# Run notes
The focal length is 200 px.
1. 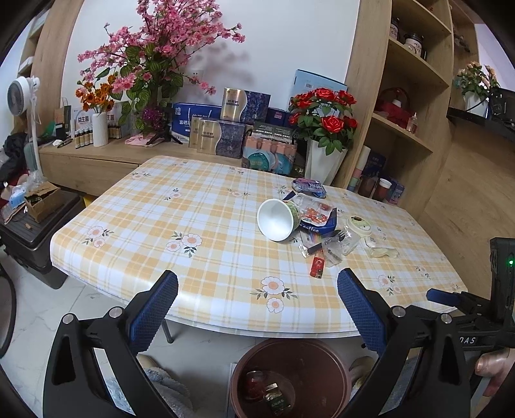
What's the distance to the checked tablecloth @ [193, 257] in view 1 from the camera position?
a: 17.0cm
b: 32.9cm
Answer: b
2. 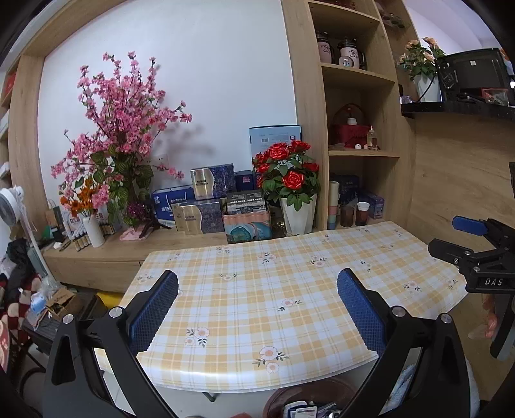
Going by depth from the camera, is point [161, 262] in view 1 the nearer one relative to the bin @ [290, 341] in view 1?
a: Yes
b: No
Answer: a
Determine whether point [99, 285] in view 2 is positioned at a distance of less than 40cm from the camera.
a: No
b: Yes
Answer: a
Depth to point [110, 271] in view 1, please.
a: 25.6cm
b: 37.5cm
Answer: a
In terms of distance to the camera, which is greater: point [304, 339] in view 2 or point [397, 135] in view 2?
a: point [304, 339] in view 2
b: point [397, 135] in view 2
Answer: b
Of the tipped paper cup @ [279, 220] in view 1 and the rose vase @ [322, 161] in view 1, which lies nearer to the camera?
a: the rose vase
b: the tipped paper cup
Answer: b
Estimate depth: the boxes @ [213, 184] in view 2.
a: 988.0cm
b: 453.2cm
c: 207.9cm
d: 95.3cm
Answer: d
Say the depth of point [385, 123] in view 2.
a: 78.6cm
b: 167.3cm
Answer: a
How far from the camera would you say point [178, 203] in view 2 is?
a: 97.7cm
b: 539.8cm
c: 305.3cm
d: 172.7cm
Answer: a
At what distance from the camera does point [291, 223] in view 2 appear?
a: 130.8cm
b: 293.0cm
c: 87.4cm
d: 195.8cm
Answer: c
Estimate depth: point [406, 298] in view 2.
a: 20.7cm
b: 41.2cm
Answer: b
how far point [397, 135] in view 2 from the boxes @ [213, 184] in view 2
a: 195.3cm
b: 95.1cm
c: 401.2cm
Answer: b
